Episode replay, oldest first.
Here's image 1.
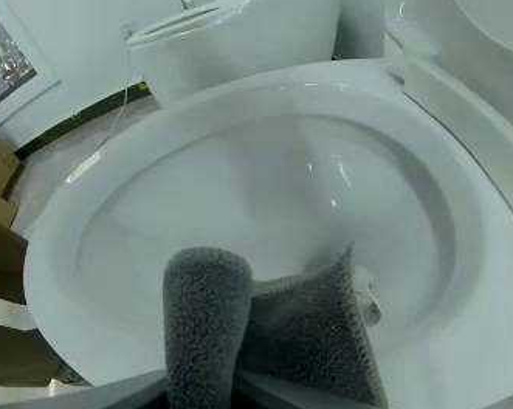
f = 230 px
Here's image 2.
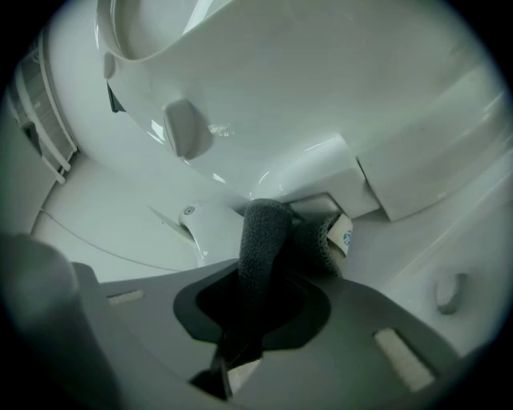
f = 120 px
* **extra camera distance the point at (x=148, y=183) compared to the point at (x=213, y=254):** 25.3 cm
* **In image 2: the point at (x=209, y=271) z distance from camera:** 7.2 cm
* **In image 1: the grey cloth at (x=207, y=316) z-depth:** 7.5 cm
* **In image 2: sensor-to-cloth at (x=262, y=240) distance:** 7.9 cm
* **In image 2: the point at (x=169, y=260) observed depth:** 89.4 cm
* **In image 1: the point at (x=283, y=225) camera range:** 37.3 cm
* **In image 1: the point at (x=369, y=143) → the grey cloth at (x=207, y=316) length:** 29.6 cm
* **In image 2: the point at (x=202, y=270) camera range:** 7.1 cm
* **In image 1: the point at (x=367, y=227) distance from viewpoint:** 34.9 cm
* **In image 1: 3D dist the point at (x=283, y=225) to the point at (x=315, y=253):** 7.6 cm
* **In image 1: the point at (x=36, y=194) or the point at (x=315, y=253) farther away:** The point at (x=36, y=194)
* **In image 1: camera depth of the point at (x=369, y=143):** 29.5 cm
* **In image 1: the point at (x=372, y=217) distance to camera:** 34.2 cm
